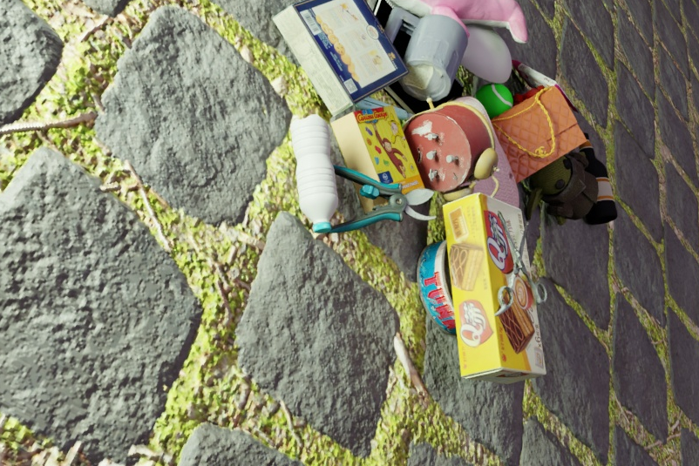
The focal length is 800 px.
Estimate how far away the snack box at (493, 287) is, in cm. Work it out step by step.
Edge pixels: (482, 193), (505, 382)
Physical span ≈ 24.8 cm
Span in pixels = √((505 − 482)² + (382 − 193)²) = 190 px
Distance from the camera = focal length × physical span / span in pixels = 800 × 24.8 / 190 = 104.4 cm
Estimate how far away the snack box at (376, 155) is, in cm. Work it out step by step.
Edge pixels: (375, 107), (407, 194)
Physical span ≈ 11.9 cm
Span in pixels = √((407 − 375)² + (194 − 107)²) = 93 px
Distance from the camera = focal length × physical span / span in pixels = 800 × 11.9 / 93 = 102.4 cm
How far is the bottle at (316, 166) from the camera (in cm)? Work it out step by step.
Edge pixels: (308, 115), (324, 233)
Physical span ≈ 13.6 cm
Span in pixels = √((324 − 308)² + (233 − 115)²) = 119 px
Distance from the camera = focal length × physical span / span in pixels = 800 × 13.6 / 119 = 91.4 cm
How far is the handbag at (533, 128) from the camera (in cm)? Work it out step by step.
Edge pixels: (503, 150), (572, 110)
Physical span ≈ 12.8 cm
Span in pixels = √((572 − 503)² + (150 − 110)²) = 80 px
Distance from the camera = focal length × physical span / span in pixels = 800 × 12.8 / 80 = 128.0 cm
